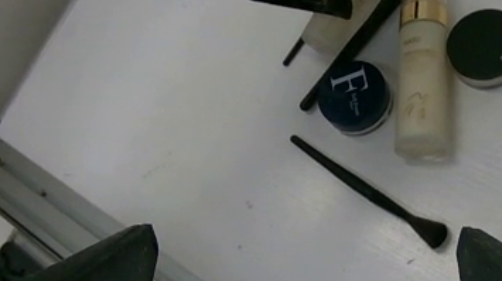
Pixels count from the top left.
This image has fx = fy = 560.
Input: How far should I advance the hand so its fingertips are level with the beige bottle at column 423, row 75, in centimeters? Leave out the unit.
Output: 27.0
Input: How big is the sideways gap from the hand to the beige bottle at column 423, row 75, and which way, in centimeters? Leave out the unit. Positive means right.
Output: +8.4
